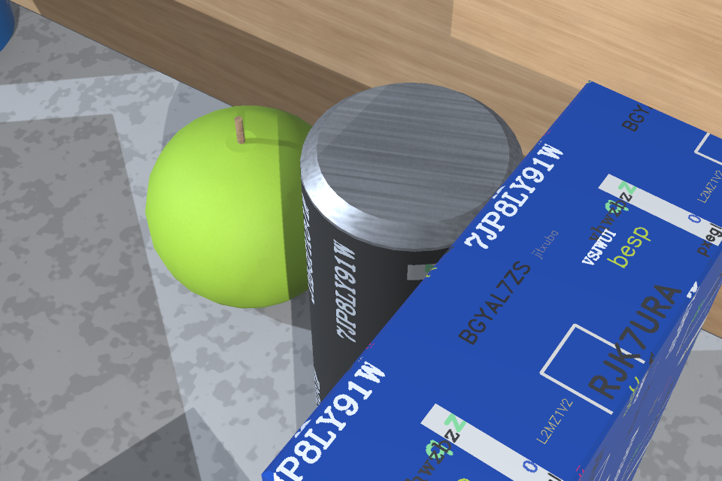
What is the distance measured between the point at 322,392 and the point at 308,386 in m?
0.05

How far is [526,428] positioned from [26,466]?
24.0 centimetres

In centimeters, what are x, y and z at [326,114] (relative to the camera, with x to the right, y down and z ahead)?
(-0.8, -3.1, 25.5)

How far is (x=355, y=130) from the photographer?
0.25 m

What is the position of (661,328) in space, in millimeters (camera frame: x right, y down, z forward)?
(45, 13, 157)

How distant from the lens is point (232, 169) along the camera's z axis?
13.20 inches

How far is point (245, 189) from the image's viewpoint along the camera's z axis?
0.33 meters

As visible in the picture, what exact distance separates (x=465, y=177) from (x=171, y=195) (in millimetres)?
132

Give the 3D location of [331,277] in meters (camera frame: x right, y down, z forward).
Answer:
(-0.007, 0.009, 0.255)

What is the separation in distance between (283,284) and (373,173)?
0.376ft

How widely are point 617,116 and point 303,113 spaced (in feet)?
2.84

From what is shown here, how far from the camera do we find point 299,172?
0.34m

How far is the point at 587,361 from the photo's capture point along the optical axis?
0.15m

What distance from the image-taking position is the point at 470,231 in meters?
0.17

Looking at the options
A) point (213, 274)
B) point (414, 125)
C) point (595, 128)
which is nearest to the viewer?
point (595, 128)

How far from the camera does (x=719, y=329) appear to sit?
91.4cm

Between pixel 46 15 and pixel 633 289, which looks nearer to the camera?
pixel 633 289

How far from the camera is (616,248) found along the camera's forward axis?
167mm

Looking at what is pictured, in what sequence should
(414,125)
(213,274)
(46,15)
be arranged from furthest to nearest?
(46,15), (213,274), (414,125)

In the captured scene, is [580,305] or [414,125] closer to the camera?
[580,305]

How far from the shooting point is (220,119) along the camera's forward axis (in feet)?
1.15

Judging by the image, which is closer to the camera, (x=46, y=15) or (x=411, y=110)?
(x=411, y=110)

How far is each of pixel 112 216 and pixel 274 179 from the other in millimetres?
100
